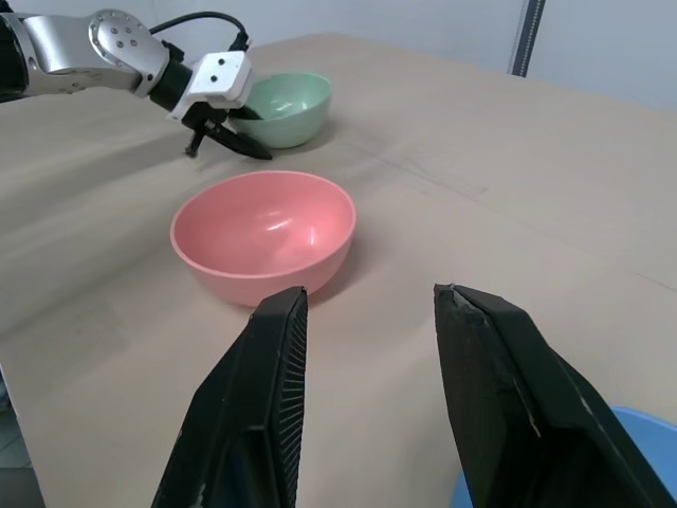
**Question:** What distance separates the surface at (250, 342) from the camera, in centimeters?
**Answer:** 7.1 centimetres

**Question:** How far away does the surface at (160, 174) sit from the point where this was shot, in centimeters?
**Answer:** 45.4 centimetres

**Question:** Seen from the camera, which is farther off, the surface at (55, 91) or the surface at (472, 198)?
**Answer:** The surface at (472, 198)

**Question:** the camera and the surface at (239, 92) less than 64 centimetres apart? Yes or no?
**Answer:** Yes

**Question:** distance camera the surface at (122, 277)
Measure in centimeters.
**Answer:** 33.5 centimetres

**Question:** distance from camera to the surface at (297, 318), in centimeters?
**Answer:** 8.1 centimetres

